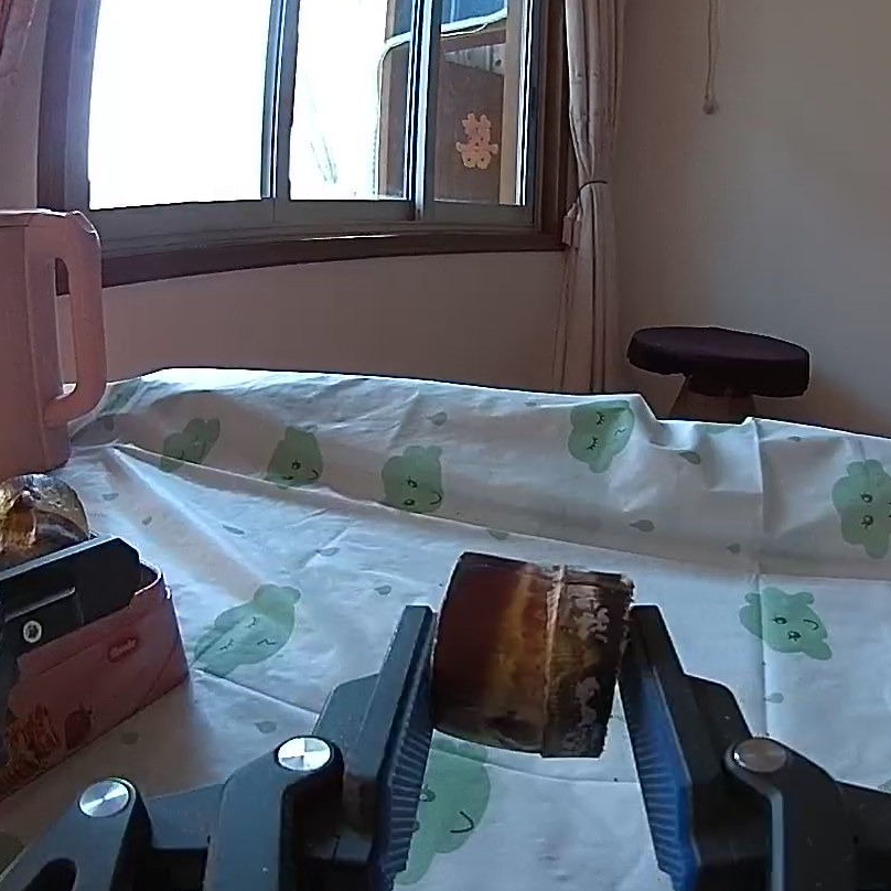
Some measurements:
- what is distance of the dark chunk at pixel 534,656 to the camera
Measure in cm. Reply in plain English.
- From where the picture was taken, the dark chunk at pixel 534,656 is about 10.0 cm away.
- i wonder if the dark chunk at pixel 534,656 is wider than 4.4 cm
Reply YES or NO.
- NO
